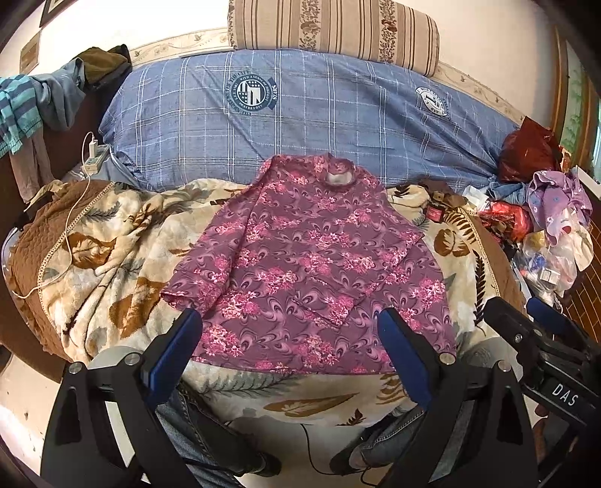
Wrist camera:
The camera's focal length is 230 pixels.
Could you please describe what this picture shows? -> The picture shows a purple garment with pink flowers spread flat on a patterned blanket, with blue checked fabric behind it, assorted items piled at the sides, and black robotic grippers in the foreground.
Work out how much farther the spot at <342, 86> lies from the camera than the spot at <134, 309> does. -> about 22.6 centimeters
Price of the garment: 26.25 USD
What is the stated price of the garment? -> The stated price of the garment is 26.25 USD.
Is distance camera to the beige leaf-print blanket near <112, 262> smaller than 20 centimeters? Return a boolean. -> false
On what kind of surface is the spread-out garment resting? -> A beige leaf-print blanket
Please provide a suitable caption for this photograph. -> A purple floral garment is laid out in front of a pair of robotic grippers.
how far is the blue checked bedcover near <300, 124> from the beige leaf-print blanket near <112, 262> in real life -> about 58.2 centimeters
